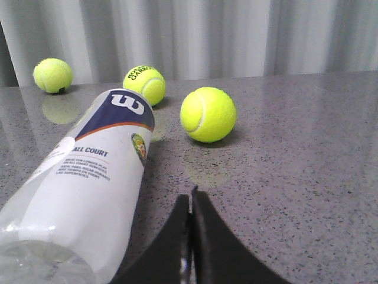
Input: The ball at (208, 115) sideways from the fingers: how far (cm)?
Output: 2.0 centimeters right
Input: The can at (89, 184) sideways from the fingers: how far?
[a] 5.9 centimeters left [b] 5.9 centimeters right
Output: a
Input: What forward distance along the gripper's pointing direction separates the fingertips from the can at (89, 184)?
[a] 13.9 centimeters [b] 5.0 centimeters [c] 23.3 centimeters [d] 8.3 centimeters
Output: b
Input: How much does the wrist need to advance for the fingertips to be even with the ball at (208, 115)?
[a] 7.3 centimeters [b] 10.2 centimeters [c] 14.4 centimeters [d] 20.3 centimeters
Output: d
